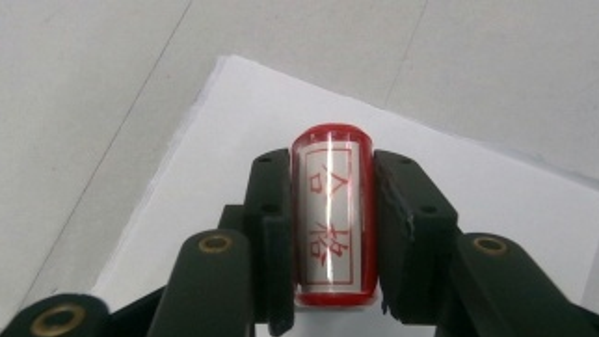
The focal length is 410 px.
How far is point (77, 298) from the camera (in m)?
0.066
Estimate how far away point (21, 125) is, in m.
0.157
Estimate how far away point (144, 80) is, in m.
0.159
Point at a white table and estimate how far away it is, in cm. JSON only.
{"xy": [30, 120], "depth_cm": 15.7}
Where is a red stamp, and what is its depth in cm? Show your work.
Location: (332, 224)
Opposite edges: (331, 123), (336, 306)
Span in the image = sqrt((336 - 331)**2 + (306 - 123)**2) = 183 px
Physical span ~ 4.8 cm
Distance = focal length * physical span / span in the image = 410 * 4.8 / 183 = 10.8 cm
